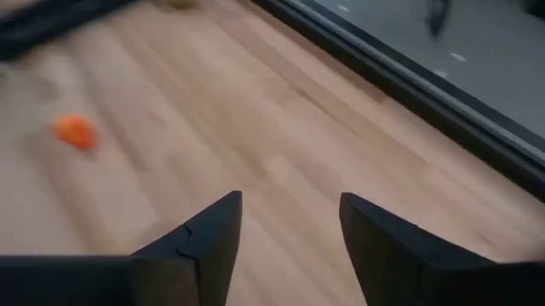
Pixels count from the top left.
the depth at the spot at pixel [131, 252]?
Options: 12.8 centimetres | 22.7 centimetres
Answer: 22.7 centimetres
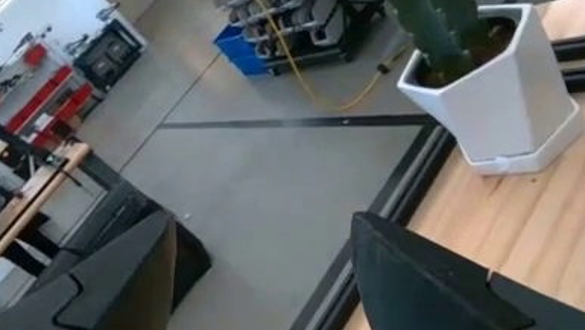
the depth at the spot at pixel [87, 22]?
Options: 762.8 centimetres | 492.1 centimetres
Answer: 492.1 centimetres
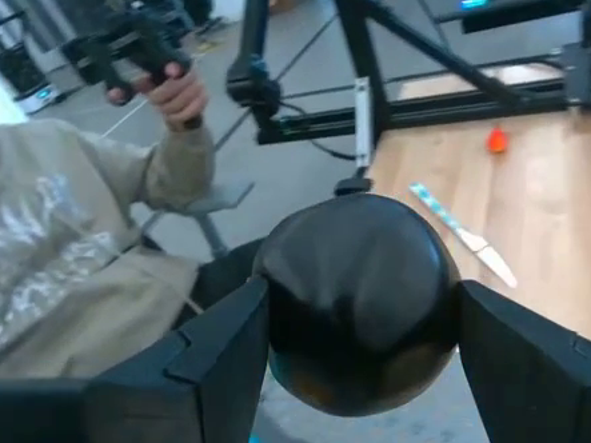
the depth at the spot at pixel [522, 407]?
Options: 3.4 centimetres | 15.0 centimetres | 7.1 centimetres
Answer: 7.1 centimetres
